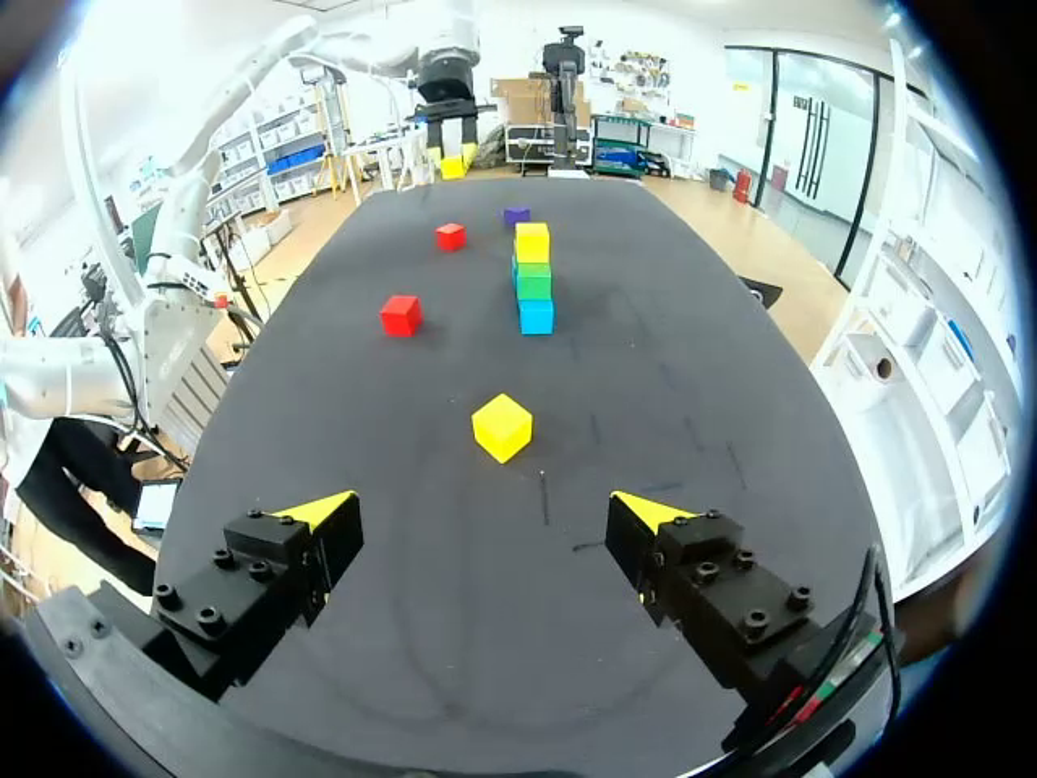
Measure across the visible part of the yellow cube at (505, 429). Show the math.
Physical size ≈ 4.0 cm
Opposite edges: (483, 407), (523, 447)
Size in pixels = sqrt((523 - 483)^2 + (447 - 407)^2) = 57 px
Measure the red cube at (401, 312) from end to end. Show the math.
Physical size ≈ 4.2 cm
Opposite edges: (401, 295), (401, 336)
Size in pixels = 336 - 295 = 41 px
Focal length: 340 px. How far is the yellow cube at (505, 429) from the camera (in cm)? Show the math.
Distance from the camera = focal length * physical size / size in pixels = 340 * 4.0 / 57 = 23.9 cm
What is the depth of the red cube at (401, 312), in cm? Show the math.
Distance from the camera = focal length * physical size / size in pixels = 340 * 4.2 / 41 = 34.8 cm
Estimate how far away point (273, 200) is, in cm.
316.8
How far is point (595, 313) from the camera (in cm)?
34.8
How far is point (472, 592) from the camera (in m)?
0.177
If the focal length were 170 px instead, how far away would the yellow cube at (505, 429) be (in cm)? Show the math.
Distance from the camera = focal length * physical size / size in pixels = 170 * 4.0 / 57 = 11.9 cm
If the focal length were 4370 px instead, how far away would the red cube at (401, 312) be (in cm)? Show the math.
Distance from the camera = focal length * physical size / size in pixels = 4370 * 4.2 / 41 = 447.7 cm
